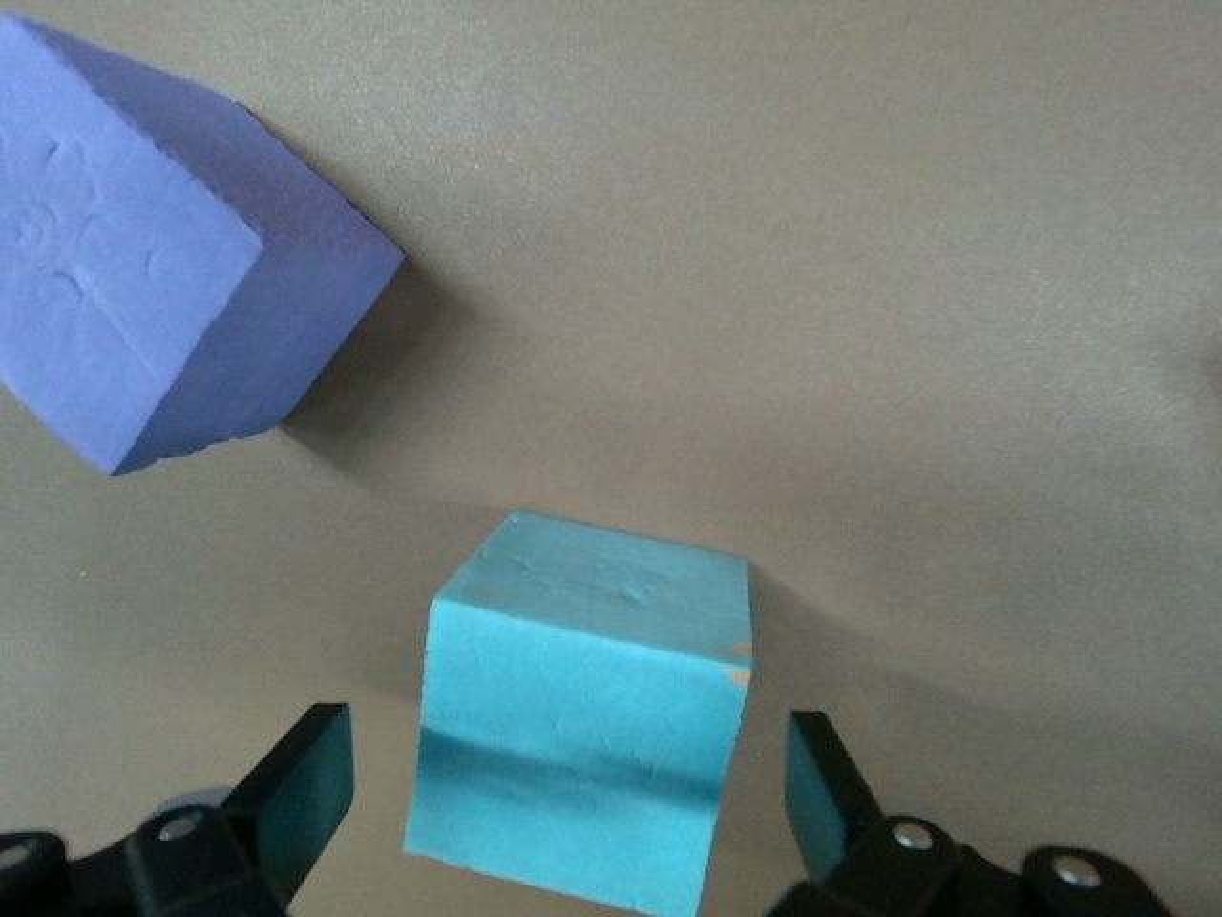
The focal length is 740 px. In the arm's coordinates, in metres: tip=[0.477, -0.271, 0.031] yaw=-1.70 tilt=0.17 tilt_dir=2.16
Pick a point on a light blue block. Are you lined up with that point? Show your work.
Light blue block: at (583, 746)
Spot straight below the gripper: (570, 746)
Error right in the picture: about 0.007 m
Error up in the picture: about 0.014 m
Picture right, in the arm's axes = (cos(yaw), sin(yaw)) = (cos(-1.70), sin(-1.70)) = (-0.129, -0.992)
Picture up, in the arm's axes = (-sin(yaw), cos(yaw)) = (0.992, -0.129)
Move = error right * picture right + error up * picture up = 0.007 * (-0.129, -0.992) + 0.014 * (0.992, -0.129) = (0.013, -0.009) m
Goal = tip + move = (0.477, -0.271) + (0.013, -0.009) = (0.490, -0.280) m
Length of the move = sqrt(0.013^2 + (-0.009)^2) = 0.016 m
Lined up (within 0.02 m)? 0.016 < 0.02, so yes
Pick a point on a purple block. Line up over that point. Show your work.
Purple block: at (134, 289)
Spot straight below the gripper: (570, 746)
Error right in the picture: about -0.070 m
Error up in the picture: about 0.100 m
Picture right, in the arm's axes = (cos(yaw), sin(yaw)) = (cos(-1.70), sin(-1.70)) = (-0.129, -0.992)
Picture up, in the arm's axes = (-sin(yaw), cos(yaw)) = (0.992, -0.129)
Move = error right * picture right + error up * picture up = -0.070 * (-0.129, -0.992) + 0.100 * (0.992, -0.129) = (0.108, 0.057) m
Goal = tip + move = (0.477, -0.271) + (0.108, 0.057) = (0.585, -0.214) m
Length of the move = sqrt(0.108^2 + 0.057^2) = 0.122 m
Already lined up (within 0.02 m)? 0.122 >= 0.02, so no
